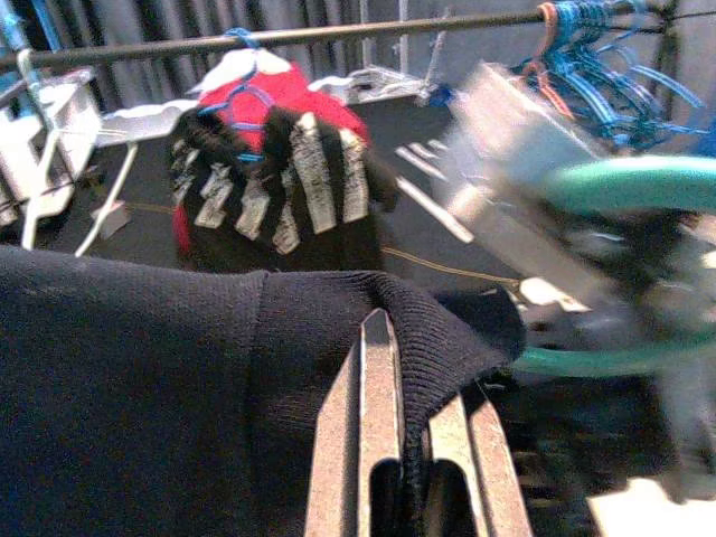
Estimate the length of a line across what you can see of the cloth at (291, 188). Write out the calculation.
Real span ≈ 33.8 cm
Endpoints: (174, 191), (395, 186)
Span in the image = √((395 − 174)² + (191 − 186)²) = 221 px
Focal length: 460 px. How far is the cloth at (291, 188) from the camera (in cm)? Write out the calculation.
Depth = focal length × real span / span in the image = 460 × 33.8 / 221 = 70.4 cm
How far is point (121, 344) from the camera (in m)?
0.105
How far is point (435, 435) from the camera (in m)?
0.068
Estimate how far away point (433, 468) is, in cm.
6.6
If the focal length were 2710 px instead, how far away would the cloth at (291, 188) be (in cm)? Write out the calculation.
Depth = focal length × real span / span in the image = 2710 × 33.8 / 221 = 414.5 cm
